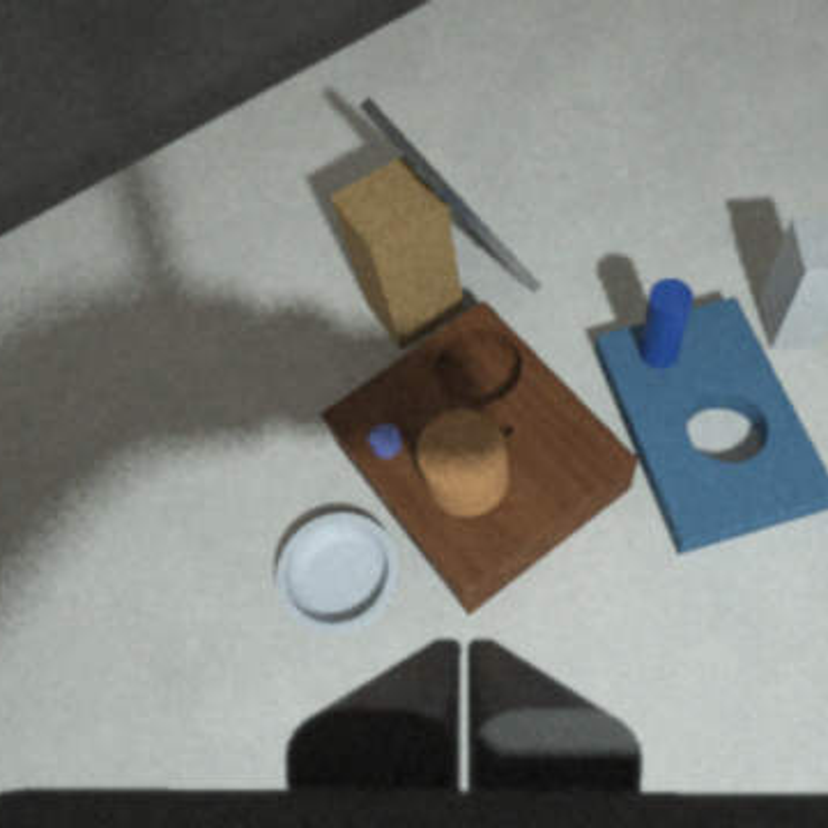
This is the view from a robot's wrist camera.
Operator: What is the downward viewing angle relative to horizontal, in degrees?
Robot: 62°
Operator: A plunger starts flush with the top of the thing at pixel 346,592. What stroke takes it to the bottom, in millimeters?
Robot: 13 mm
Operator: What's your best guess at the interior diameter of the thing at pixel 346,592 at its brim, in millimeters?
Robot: 55 mm
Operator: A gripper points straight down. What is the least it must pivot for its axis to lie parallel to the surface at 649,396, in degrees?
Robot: 90°
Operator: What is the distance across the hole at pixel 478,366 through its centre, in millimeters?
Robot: 48 mm
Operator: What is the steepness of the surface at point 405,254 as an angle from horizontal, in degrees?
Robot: 90°
